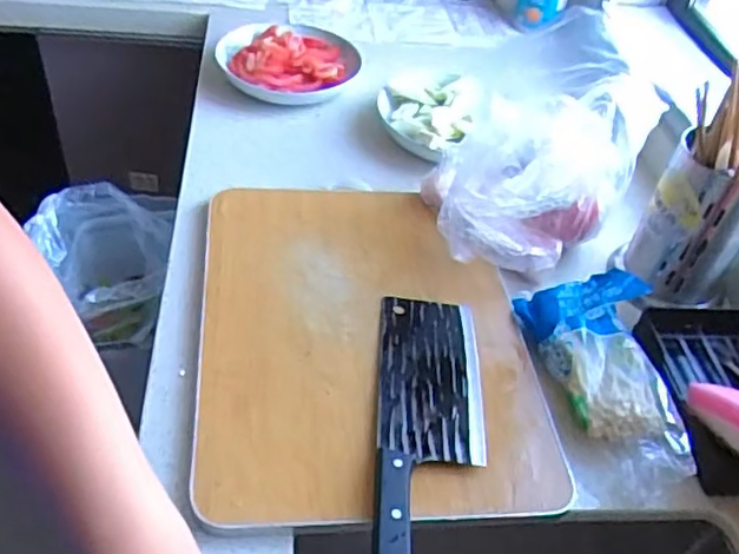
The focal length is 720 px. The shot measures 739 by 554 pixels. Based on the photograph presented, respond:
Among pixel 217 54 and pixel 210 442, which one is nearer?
pixel 210 442

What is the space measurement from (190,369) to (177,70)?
2.338 ft

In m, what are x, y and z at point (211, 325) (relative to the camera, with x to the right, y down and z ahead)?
(-0.139, 0.043, 0.632)

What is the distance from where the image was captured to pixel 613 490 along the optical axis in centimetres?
59.7

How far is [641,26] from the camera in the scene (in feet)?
3.975

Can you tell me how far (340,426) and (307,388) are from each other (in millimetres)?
45

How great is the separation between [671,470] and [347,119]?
593 millimetres

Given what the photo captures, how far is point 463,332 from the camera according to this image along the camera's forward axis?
0.676m

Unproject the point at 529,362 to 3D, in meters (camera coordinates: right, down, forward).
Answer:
(0.149, 0.080, 0.674)

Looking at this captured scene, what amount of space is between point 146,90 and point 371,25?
397 mm

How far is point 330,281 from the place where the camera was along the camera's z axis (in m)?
0.714

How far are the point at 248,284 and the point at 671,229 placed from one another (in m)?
0.417

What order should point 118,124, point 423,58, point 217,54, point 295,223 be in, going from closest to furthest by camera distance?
point 295,223 < point 217,54 < point 423,58 < point 118,124

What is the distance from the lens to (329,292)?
0.698m

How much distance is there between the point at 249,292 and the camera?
67.6 cm

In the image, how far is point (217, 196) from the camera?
784 millimetres

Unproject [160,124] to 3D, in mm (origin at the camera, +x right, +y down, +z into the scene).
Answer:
(-372, -272, 1274)

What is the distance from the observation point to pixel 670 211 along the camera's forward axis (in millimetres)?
702

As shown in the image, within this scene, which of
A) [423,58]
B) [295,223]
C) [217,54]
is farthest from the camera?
[423,58]

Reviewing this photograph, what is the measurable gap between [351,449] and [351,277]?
0.678ft

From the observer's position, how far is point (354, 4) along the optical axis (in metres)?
1.232

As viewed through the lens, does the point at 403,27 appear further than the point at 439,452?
Yes
